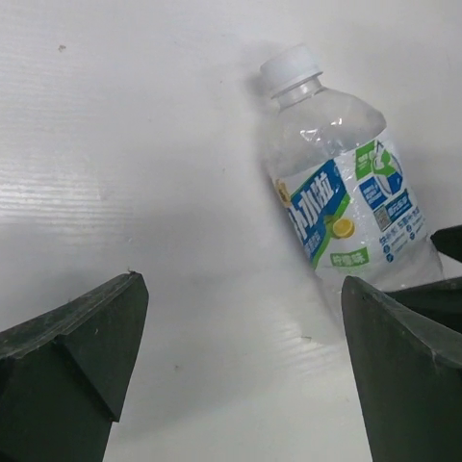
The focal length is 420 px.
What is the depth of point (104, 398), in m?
0.111
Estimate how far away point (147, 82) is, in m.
0.229
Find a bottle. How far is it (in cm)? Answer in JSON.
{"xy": [335, 172], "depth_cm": 21.8}
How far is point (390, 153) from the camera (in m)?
0.229
